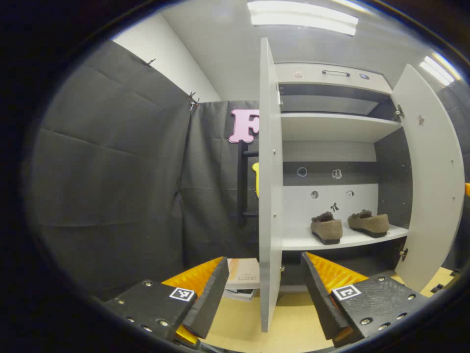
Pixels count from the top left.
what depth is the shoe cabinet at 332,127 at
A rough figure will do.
51 centimetres.
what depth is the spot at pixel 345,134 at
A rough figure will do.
54 centimetres.
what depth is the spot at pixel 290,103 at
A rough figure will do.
55 centimetres.
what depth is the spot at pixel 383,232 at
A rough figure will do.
31 centimetres.
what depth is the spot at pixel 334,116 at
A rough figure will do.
44 centimetres.
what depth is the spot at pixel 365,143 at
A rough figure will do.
58 centimetres.
